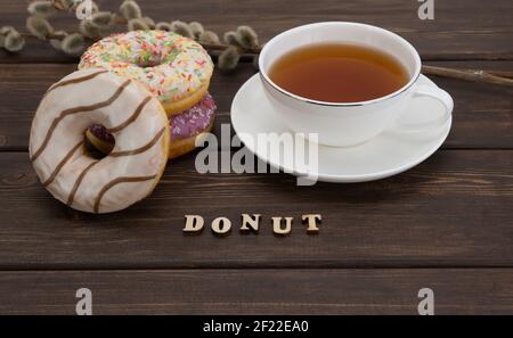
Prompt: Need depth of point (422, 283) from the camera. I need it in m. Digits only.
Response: 0.650

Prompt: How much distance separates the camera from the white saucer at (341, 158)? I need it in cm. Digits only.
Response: 72.1

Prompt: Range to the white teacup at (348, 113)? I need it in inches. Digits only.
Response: 27.2

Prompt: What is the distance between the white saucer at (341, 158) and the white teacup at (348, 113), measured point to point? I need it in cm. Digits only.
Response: 4.1

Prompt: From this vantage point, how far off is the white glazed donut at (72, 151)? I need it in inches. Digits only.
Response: 27.5

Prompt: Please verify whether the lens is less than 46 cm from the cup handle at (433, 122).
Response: no

